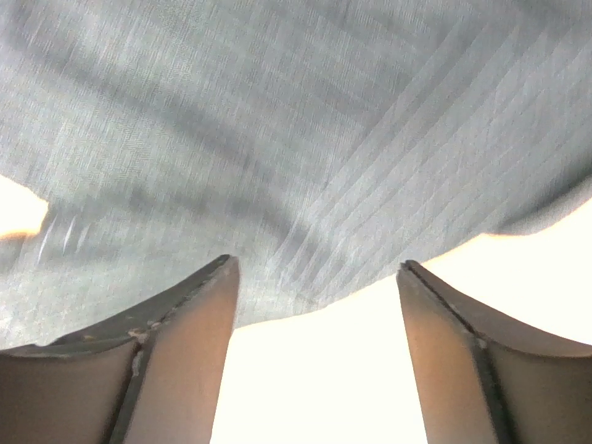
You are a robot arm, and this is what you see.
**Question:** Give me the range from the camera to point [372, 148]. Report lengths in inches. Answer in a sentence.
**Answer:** The camera is separated from point [372, 148] by 8.6 inches.

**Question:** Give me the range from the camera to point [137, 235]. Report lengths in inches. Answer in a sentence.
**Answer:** The camera is separated from point [137, 235] by 10.7 inches.

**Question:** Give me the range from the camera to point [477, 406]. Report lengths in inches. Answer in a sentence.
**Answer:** The camera is separated from point [477, 406] by 2.9 inches.

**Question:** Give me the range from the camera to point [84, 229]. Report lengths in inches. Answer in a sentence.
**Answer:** The camera is separated from point [84, 229] by 10.7 inches.

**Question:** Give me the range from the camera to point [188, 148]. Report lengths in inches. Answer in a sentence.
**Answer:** The camera is separated from point [188, 148] by 9.0 inches.

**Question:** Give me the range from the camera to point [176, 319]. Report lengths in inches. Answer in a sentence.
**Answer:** The camera is separated from point [176, 319] by 3.6 inches.

